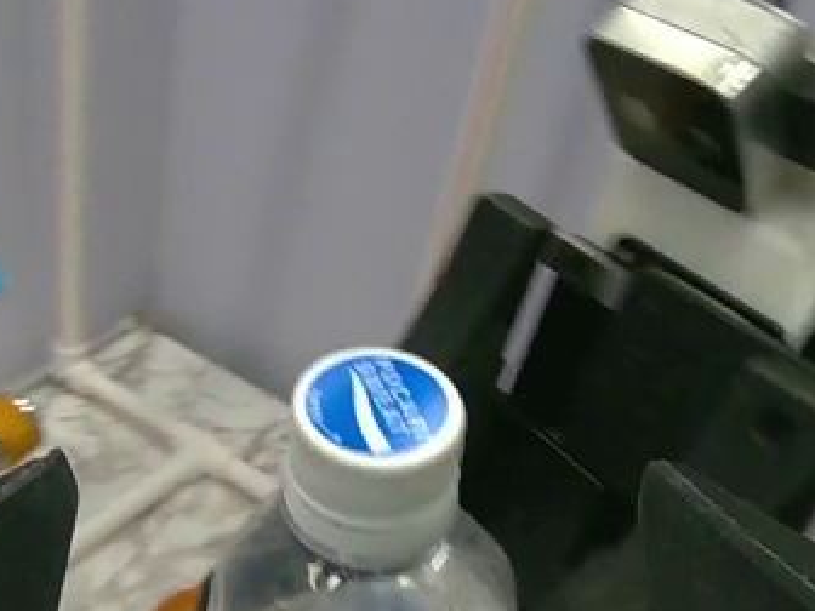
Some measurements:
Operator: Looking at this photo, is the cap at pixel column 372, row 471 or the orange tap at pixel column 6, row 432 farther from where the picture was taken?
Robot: The orange tap is more distant.
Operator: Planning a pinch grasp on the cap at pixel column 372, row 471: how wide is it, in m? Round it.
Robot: Approximately 0.03m.
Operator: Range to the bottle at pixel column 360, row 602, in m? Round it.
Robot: The camera is 0.17m from the bottle at pixel column 360, row 602.
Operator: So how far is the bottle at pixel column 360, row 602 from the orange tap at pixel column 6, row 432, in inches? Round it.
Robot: Close to 15in.
